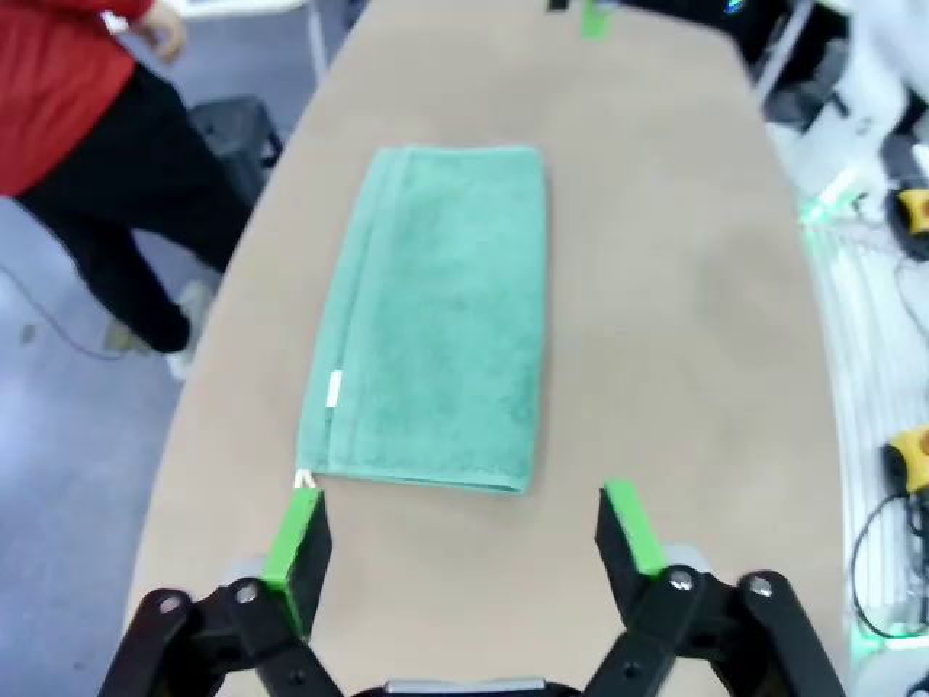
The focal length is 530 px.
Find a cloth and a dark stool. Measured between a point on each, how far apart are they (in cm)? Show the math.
Cloth: at (424, 388), depth ≈ 41.6 cm
Dark stool: at (237, 129), depth ≈ 120.6 cm
Difference in the image plane ≈ 83.7 cm
Depth difference = 120.6 − 41.6 = 79.0 cm
Straight-line distance = √(difference in the image plane² + depth difference²) = √(83.7² + 79.0²) = 115.1 cm
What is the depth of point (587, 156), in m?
0.54
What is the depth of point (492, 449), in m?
0.40
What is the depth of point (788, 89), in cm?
182.7
